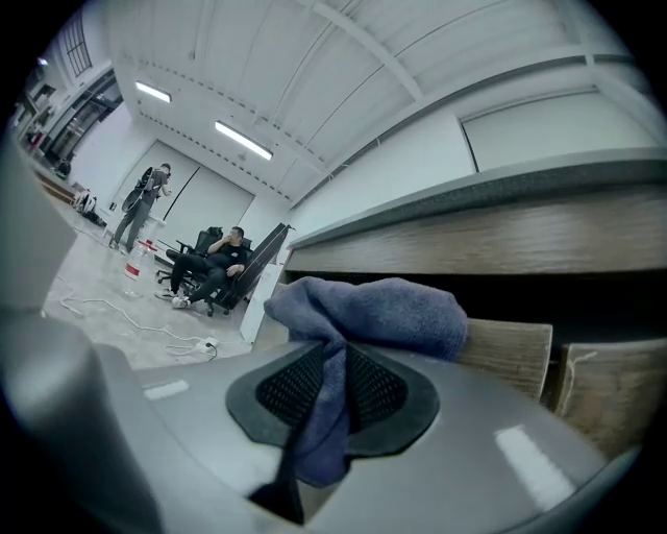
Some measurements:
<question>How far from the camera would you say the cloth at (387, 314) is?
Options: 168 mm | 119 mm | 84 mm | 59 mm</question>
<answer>84 mm</answer>
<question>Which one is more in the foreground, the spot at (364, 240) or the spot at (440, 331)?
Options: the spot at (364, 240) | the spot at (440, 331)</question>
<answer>the spot at (440, 331)</answer>
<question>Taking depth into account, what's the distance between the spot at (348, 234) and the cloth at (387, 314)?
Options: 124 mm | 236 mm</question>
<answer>124 mm</answer>
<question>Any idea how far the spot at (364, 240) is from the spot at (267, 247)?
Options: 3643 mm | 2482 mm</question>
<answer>2482 mm</answer>
